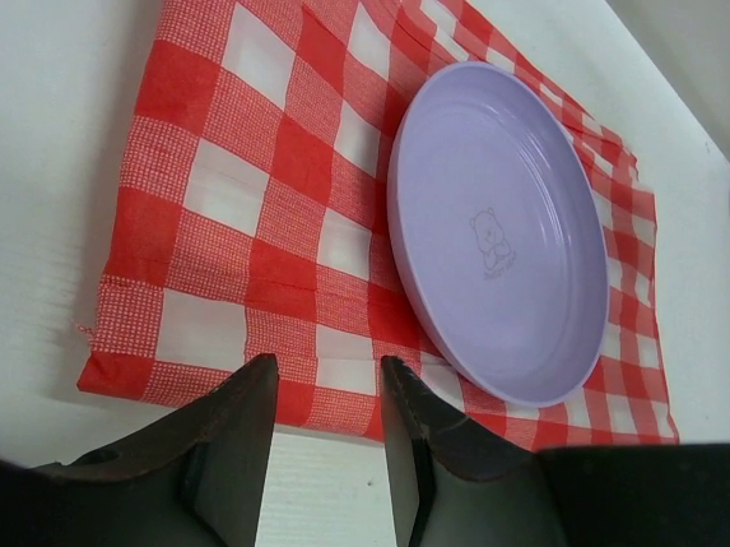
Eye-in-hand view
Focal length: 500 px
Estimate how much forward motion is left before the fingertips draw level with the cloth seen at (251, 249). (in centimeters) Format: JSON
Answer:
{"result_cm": 6}
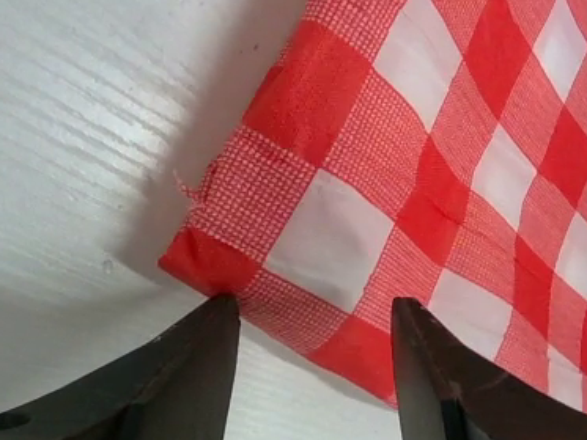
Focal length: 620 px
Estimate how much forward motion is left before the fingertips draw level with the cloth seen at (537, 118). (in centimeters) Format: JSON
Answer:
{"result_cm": 9}
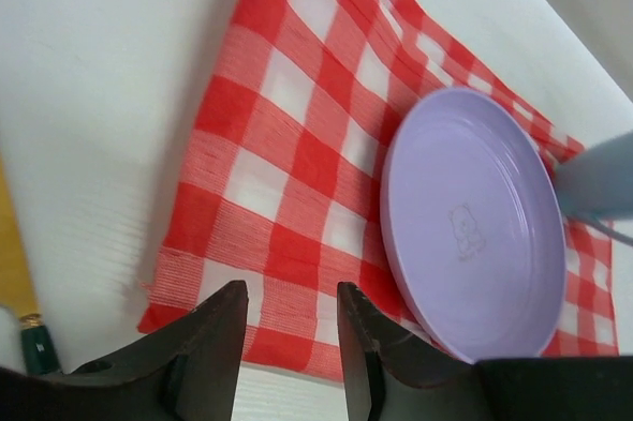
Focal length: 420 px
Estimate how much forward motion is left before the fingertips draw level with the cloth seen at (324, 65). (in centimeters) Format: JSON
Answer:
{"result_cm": 15}
